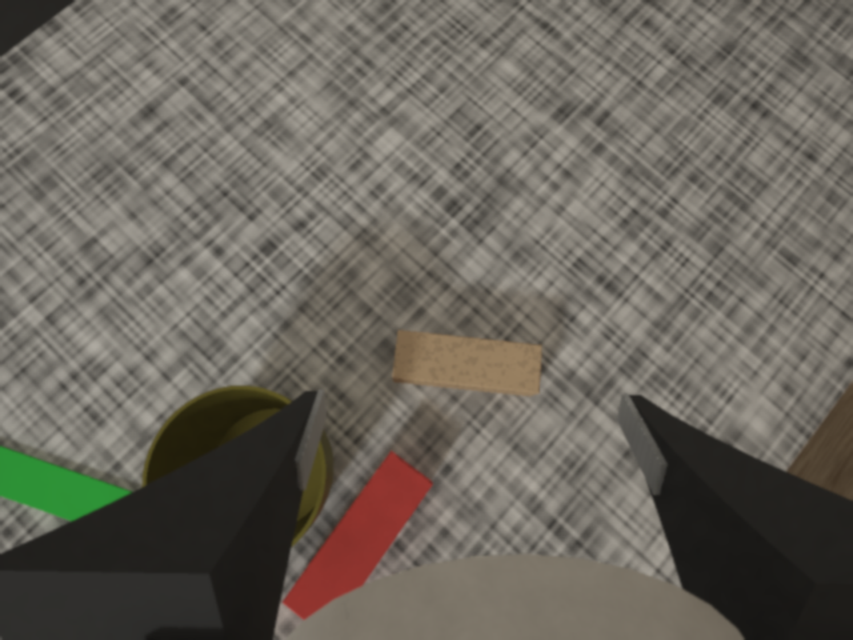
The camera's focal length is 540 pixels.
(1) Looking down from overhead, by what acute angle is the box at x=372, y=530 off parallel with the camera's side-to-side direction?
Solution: 54 deg
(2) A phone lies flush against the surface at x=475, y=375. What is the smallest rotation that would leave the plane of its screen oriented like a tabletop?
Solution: 0 deg
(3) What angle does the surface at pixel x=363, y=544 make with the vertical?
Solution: 90 deg
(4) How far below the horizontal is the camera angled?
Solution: 78 deg
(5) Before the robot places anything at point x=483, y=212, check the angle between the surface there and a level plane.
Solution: 0 deg
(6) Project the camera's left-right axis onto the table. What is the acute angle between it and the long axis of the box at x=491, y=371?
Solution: 6 deg
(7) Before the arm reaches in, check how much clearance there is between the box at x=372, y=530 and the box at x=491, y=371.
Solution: 3.8 cm
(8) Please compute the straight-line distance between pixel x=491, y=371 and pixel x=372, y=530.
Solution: 10.3 cm
